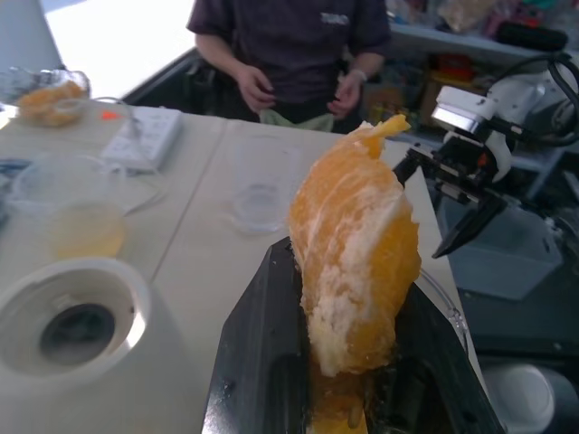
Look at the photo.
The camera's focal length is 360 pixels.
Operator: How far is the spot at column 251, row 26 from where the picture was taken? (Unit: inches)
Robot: 39
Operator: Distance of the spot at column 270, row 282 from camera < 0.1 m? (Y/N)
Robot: Y
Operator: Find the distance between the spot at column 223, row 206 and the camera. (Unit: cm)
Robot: 53
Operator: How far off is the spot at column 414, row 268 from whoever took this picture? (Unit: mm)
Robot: 65
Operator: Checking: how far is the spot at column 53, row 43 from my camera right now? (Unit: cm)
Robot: 90
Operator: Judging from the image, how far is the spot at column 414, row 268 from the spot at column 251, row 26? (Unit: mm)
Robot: 1078
